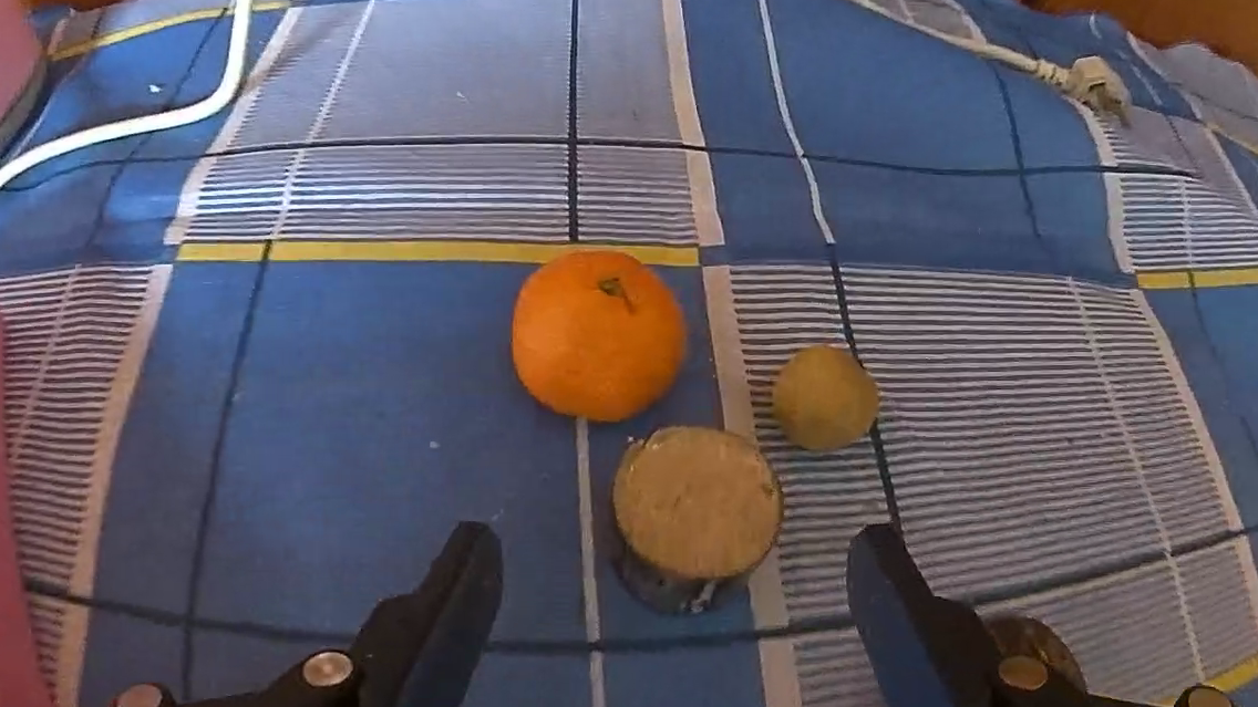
Question: In which direction, right or left, would the plug travel across the frame if it were taken away from the middle?
Answer: right

Question: A shout from the camera bounces off each object. Which of the plug or the orange at (599, 334) sends its echo back quicker?
Answer: the orange

Question: Which side of the plug is the small greenish-brown fruit at (824, 396) not on, right or left?
Answer: right

Question: As a diptych made by cutting this image in two, which panel shows the small greenish-brown fruit at (824, 396), right or left?
Answer: right

Question: Which half of the photo, right or left, would you crop off to get rid of the part of the blue checked cloth at (346, 413)?
Answer: left

